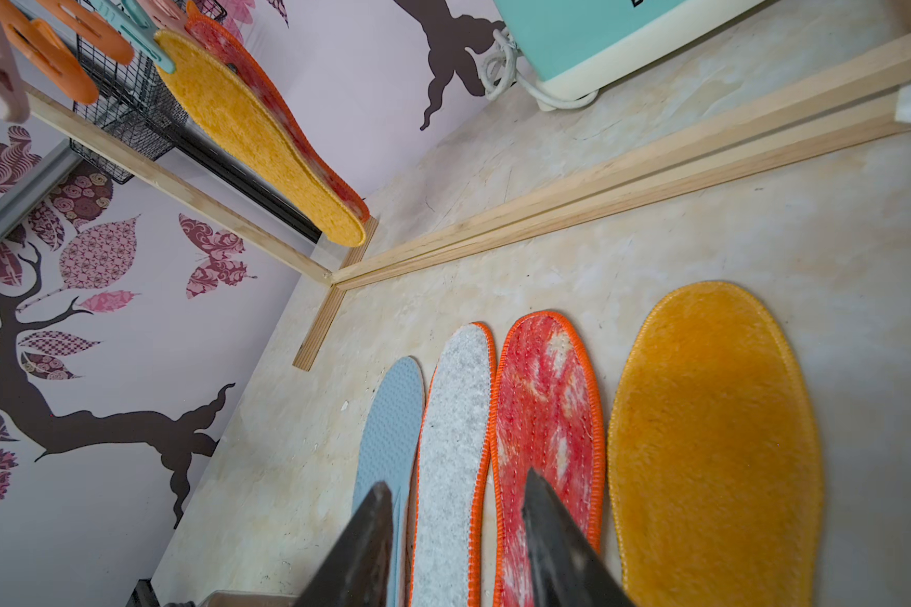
How far forward along the gripper's axis does the felt insole at (713, 439) sit relative to the gripper's fingertips? A rough figure will do. Spell it out.
Answer:
five centimetres
How far forward along the gripper's axis does the red mottled insole at (204, 28) sit relative to the gripper's fingertips? A rough figure will do. Spell it out.
Answer:
twenty-nine centimetres
How far do I need to slide sideways to line up with the red mottled insole at (204, 28)? A rough figure will do. Spell it out.
Answer:
twenty-two centimetres left
From the wrist camera view, is the felt insole at (713, 439) on the gripper's left side? Answer yes or no.
Answer:
no
gripper cam: up or down to line up with the red mottled insole at (204, 28)?
Answer:
up
